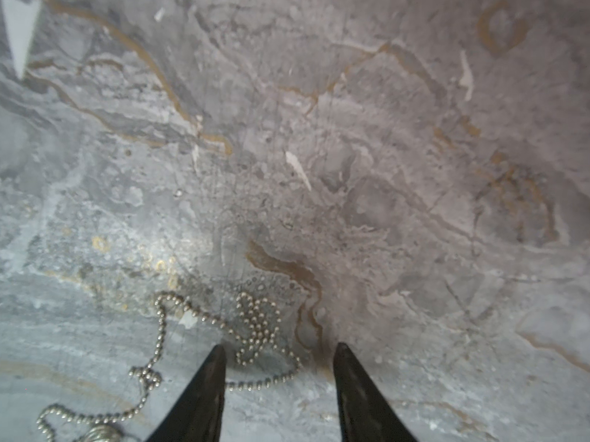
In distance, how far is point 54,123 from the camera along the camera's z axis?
7.1 centimetres

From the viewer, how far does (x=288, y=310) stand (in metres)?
0.094

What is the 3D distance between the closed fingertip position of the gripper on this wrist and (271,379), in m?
0.015

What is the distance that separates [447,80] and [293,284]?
7.9 centimetres

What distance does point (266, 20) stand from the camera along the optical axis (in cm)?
6.8

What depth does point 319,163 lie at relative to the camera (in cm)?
8.0

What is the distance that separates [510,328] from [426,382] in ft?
0.128

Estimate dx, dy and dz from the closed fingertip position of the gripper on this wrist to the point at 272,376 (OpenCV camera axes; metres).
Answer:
(-0.005, 0.011, 0.007)

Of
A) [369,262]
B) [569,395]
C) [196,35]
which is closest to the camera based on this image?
[196,35]

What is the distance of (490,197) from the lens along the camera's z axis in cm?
8.8

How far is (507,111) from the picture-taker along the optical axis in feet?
0.262

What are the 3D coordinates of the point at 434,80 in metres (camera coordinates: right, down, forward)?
(0.042, -0.039, 0.076)

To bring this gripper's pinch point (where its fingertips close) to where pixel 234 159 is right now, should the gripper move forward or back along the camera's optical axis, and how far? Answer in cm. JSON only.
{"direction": "back", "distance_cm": 1.8}

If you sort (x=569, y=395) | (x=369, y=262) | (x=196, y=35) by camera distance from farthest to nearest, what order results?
(x=569, y=395), (x=369, y=262), (x=196, y=35)

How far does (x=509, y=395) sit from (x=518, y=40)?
0.424 feet

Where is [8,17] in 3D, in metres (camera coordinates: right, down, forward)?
(-0.079, -0.052, 0.063)

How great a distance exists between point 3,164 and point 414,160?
131 millimetres

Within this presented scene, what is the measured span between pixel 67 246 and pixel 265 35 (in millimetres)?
92

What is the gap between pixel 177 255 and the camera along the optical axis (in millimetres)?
85

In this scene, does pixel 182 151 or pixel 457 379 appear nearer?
pixel 182 151

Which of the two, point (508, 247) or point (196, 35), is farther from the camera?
point (508, 247)

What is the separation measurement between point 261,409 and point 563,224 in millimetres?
134

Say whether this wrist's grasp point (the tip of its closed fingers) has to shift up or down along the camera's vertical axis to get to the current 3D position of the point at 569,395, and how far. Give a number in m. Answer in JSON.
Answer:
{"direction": "down", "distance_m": 0.022}

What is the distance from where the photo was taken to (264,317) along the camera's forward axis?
9.5cm

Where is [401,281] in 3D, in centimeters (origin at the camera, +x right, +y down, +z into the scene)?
(3.9, 2.1, 9.4)

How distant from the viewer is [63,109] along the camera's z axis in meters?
0.070

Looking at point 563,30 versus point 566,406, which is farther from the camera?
point 566,406
